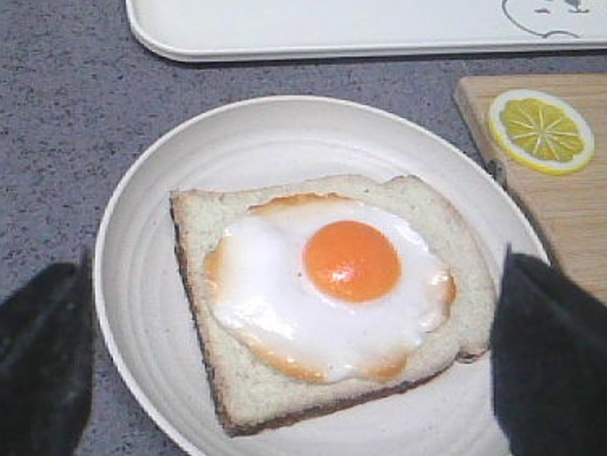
Suppose a bug flipped the camera feed horizontally. Would the fried egg located at (323, 282) then show up to the left or right of the lemon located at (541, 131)?
Right.

Moving rightward in the image from the lemon, is the gripper heading away from or toward the fried egg located at (323, 282)?
Away from.

If you index the photo as a matrix with rows counted from the top, does the lemon sit in an earlier row than the fried egg located at (323, 282)?
Yes.

